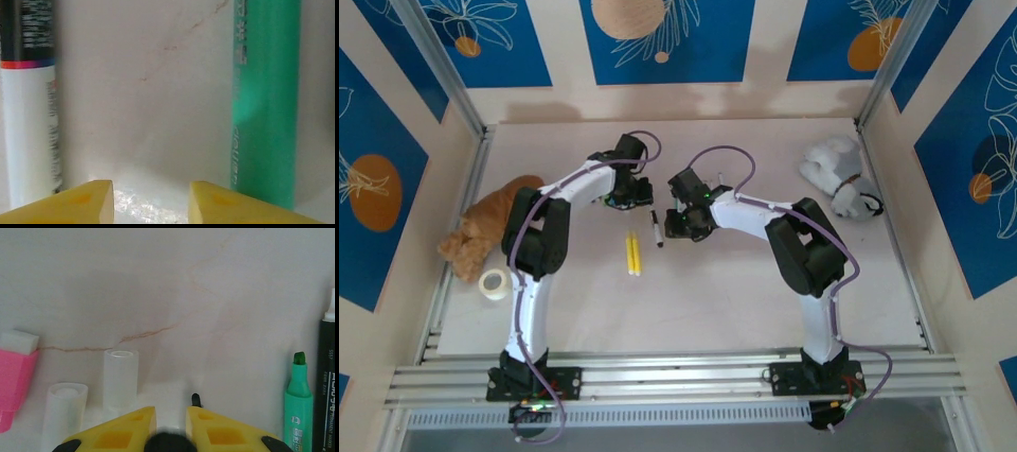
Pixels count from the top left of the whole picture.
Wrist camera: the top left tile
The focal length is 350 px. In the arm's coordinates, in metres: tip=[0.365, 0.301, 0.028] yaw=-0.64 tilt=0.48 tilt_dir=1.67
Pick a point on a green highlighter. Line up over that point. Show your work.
Green highlighter: pixel (267, 27)
Spot straight below the gripper: (164, 180)
Error right in the picture ~ 0.028 m
Error up in the picture ~ 0.045 m
Picture right, in the arm's axes = (cos(yaw), sin(yaw)) = (cos(-0.64), sin(-0.64)) = (0.802, -0.597)
Picture up, in the arm's axes = (-sin(yaw), cos(yaw)) = (0.597, 0.802)
Move = error right * picture right + error up * picture up = 0.028 * (0.802, -0.597) + 0.045 * (0.597, 0.802) = (0.049, 0.019) m
Target = tip + move = (0.365, 0.301) + (0.049, 0.019) = (0.414, 0.320) m
Distance to move = sqrt(0.049**2 + 0.019**2) = 0.053 m
Lined up already (within 0.02 m)? 0.053 >= 0.02, so no
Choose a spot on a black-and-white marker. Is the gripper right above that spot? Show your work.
Black-and-white marker: pixel (27, 35)
Spot straight below the gripper: (164, 180)
Error right in the picture ~ -0.037 m
Error up in the picture ~ 0.042 m
Picture right, in the arm's axes = (cos(yaw), sin(yaw)) = (cos(-0.64), sin(-0.64)) = (0.802, -0.597)
Picture up, in the arm's axes = (-sin(yaw), cos(yaw)) = (0.597, 0.802)
Move = error right * picture right + error up * picture up = -0.037 * (0.802, -0.597) + 0.042 * (0.597, 0.802) = (-0.005, 0.056) m
Target = tip + move = (0.365, 0.301) + (-0.005, 0.056) = (0.360, 0.357) m
Distance to move = sqrt((-0.005)**2 + 0.056**2) = 0.056 m
Lined up (within 0.02 m)? 0.056 >= 0.02, so no
